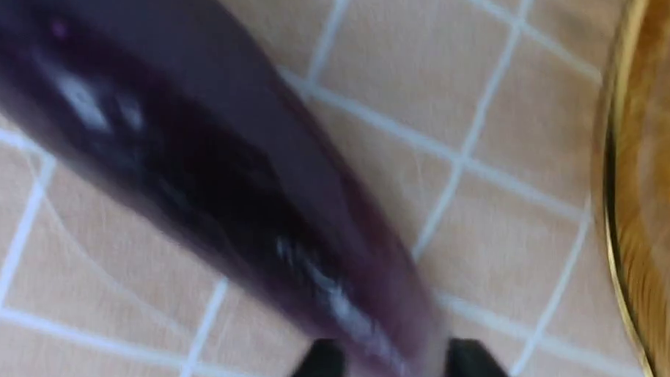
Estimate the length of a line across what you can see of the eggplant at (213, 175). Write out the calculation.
Real span ≈ 4.1 cm
Edge pixels: (166, 235), (286, 83)
Span in the image = √((286 − 166)² + (235 − 83)²) = 194 px
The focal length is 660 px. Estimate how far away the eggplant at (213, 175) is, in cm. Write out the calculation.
Distance from the camera = focal length × real span ÷ span in the image = 660 × 4.1 ÷ 194 = 13.9 cm
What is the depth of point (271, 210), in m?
0.138
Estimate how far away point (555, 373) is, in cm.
21.5
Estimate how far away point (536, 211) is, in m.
0.201
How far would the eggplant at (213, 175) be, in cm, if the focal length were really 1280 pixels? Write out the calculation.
Distance from the camera = focal length × real span ÷ span in the image = 1280 × 4.1 ÷ 194 = 27.1 cm
